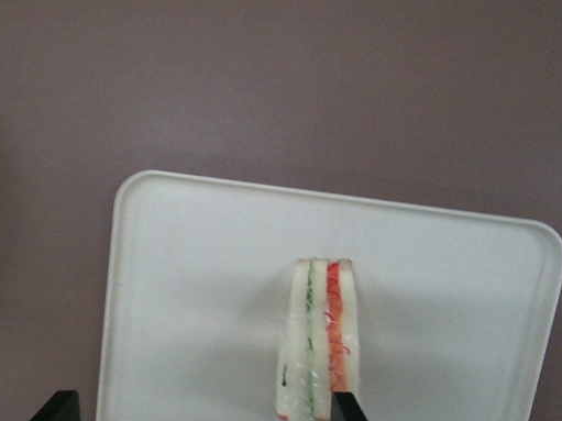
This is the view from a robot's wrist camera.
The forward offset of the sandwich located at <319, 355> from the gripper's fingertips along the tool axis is 14.2 centimeters.
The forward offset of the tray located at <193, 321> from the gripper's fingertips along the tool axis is 21.8 centimeters.
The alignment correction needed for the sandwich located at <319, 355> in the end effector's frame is 7.0 centimeters right and 4.1 centimeters down.
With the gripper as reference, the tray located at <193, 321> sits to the left.
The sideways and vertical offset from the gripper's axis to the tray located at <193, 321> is 3.0 centimeters left and 3.9 centimeters down.
